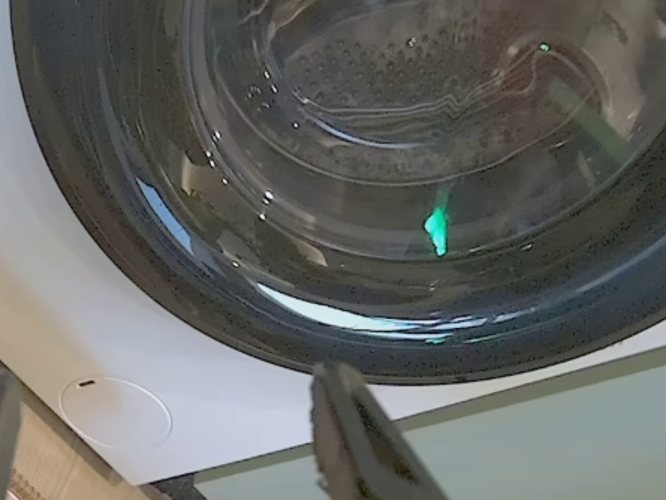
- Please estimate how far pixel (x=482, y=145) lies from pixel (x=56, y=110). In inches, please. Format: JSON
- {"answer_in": 11.0}
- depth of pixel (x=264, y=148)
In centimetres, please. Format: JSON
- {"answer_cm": 50.2}
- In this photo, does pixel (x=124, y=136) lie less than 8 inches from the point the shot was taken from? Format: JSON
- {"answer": false}
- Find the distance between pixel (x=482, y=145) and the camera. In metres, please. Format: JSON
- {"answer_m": 0.522}
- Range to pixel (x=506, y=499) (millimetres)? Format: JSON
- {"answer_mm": 772}
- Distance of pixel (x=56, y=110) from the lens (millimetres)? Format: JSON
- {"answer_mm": 440}
